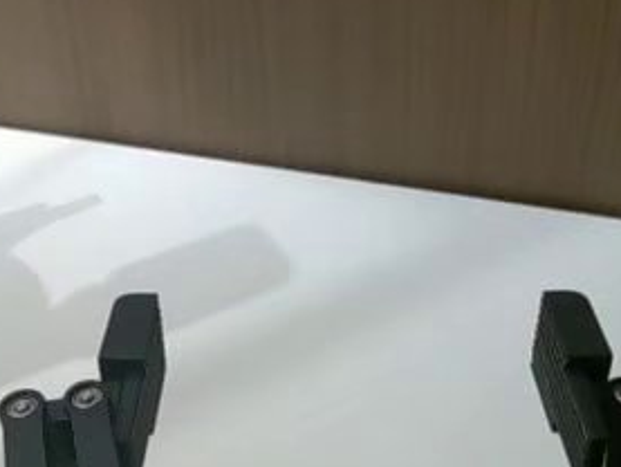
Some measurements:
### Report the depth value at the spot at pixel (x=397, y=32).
40.5 cm

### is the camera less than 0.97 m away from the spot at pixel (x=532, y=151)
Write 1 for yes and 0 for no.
1

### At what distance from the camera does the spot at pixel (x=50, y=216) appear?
43.0 cm

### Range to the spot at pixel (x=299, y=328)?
36.3 cm

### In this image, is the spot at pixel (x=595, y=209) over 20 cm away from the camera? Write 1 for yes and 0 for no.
1

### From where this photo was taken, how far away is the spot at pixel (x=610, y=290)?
37.9 cm

